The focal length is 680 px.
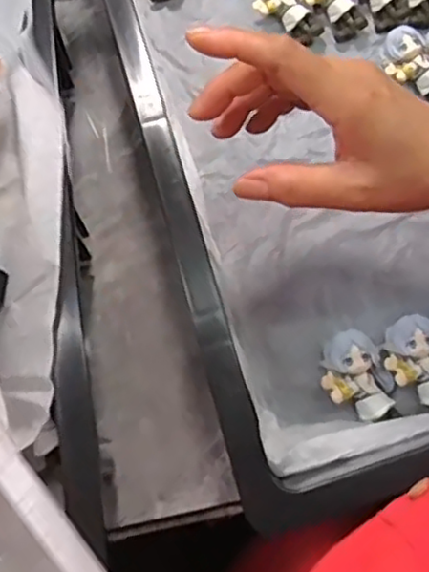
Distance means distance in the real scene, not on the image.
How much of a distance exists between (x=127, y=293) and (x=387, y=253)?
170 mm

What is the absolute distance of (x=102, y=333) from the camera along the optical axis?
0.439 meters

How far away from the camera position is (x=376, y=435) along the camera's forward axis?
387 millimetres

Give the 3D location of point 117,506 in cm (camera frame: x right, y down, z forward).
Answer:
(-5.5, 12.4, 41.4)

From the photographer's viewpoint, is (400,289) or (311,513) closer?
(311,513)

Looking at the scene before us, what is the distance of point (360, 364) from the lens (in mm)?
399

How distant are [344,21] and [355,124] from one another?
214mm

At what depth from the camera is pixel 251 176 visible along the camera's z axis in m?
0.322

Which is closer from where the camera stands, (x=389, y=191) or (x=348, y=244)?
(x=389, y=191)

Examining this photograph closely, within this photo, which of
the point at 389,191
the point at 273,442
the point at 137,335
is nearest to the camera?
the point at 389,191

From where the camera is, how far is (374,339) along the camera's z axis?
42.3cm

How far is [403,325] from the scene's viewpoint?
1.331 ft

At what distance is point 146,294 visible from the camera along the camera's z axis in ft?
1.450

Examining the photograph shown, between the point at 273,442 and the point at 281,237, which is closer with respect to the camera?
the point at 273,442

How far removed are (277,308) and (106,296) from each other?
0.110m

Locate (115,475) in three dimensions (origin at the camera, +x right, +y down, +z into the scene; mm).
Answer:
(-57, 108, 418)

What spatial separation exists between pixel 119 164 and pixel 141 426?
0.171 meters

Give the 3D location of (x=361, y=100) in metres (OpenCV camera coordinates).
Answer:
(0.067, -0.084, 0.297)

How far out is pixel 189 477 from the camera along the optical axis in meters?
0.421

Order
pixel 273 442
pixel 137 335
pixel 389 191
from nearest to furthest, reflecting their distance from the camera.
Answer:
pixel 389 191 < pixel 273 442 < pixel 137 335

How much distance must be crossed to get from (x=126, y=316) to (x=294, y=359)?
0.358ft

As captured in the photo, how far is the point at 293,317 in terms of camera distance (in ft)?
1.402

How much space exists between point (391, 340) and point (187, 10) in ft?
0.921
